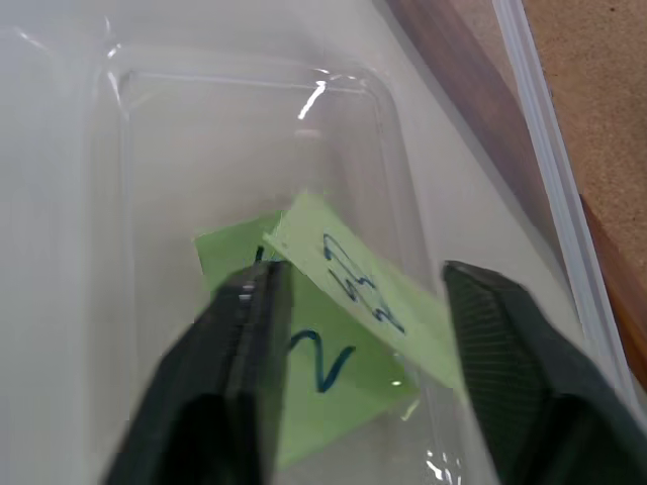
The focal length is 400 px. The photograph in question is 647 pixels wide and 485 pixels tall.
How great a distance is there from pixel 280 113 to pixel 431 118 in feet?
0.234

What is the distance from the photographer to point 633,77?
228 mm

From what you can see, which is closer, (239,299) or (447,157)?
(239,299)

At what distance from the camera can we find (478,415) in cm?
8.7

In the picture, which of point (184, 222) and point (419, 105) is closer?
point (184, 222)

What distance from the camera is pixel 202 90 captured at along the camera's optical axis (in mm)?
150

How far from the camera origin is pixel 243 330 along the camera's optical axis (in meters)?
0.066

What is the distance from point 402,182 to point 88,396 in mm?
135

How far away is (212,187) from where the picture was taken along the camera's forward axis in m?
0.140

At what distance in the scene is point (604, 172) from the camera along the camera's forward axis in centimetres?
20.2

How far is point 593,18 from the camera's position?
0.231 metres

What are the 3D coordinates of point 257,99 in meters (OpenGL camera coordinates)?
(-0.026, 0.058, -0.156)

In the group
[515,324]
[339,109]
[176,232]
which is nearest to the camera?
[515,324]

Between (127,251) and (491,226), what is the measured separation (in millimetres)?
147

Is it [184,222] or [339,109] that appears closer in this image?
[184,222]

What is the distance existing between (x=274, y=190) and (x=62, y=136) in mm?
72

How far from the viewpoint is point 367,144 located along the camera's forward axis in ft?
0.547

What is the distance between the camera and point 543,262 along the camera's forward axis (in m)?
0.181

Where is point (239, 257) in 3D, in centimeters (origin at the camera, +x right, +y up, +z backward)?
(-2.7, -0.4, -12.6)

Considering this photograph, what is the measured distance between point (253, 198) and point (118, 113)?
5.5 cm

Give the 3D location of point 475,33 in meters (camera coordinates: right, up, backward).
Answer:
(0.079, 0.110, -0.204)

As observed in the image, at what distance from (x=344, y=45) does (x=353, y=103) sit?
0.097 ft

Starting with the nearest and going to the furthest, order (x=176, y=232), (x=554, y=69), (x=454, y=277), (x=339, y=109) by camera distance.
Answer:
(x=454, y=277), (x=176, y=232), (x=339, y=109), (x=554, y=69)
